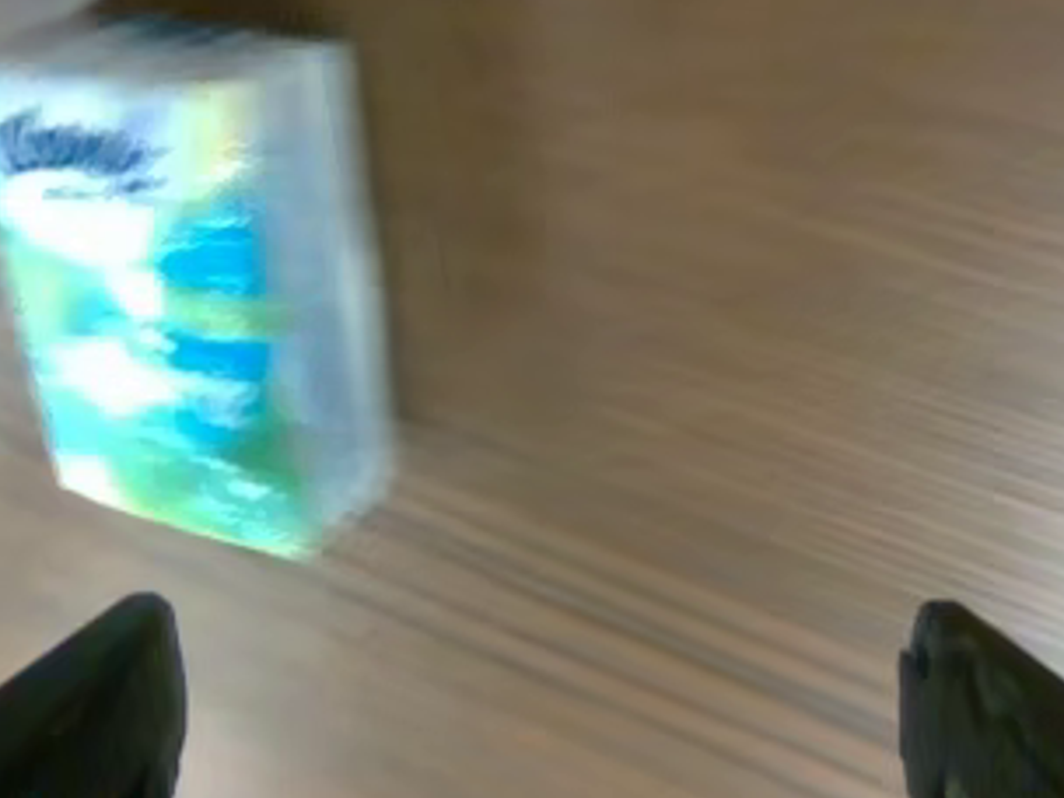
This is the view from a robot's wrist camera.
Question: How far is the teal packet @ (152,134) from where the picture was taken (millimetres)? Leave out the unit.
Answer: 144

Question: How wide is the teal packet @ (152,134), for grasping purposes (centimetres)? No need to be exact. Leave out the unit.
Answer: 5

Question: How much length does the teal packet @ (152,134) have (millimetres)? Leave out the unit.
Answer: 78

